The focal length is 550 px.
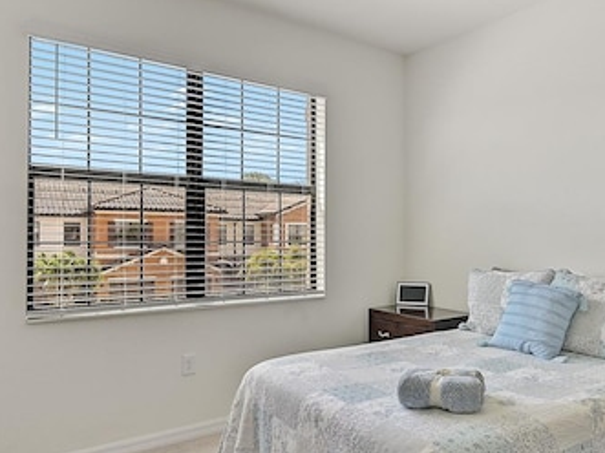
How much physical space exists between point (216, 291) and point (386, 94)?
77.3 inches

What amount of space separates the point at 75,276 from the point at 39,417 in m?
0.70

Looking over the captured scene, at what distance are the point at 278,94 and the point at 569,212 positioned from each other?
1978mm

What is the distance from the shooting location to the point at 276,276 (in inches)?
146

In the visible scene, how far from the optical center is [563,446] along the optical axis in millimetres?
1678

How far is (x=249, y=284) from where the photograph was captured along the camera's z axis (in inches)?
141

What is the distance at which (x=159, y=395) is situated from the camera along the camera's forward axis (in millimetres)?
3217

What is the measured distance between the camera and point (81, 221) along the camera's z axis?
9.98ft

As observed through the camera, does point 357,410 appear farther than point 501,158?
No

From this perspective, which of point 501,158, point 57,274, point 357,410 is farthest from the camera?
point 501,158

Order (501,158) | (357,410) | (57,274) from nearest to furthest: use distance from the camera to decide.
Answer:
1. (357,410)
2. (57,274)
3. (501,158)

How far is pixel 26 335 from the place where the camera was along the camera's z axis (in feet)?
9.45

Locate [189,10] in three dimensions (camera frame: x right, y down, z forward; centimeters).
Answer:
(-64, -125, 333)

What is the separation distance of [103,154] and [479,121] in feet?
7.71

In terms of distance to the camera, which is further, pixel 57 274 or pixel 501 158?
pixel 501 158

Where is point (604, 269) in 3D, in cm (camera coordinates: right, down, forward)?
(167, 24, 288)

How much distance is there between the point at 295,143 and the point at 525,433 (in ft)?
8.44

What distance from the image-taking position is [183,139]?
3346mm

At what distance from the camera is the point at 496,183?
3.54 meters

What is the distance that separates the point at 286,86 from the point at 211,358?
179cm

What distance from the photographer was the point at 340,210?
392 cm

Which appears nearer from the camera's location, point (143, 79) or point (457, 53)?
point (143, 79)

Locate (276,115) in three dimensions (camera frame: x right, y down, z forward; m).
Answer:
(-0.15, -0.73, 3.69)
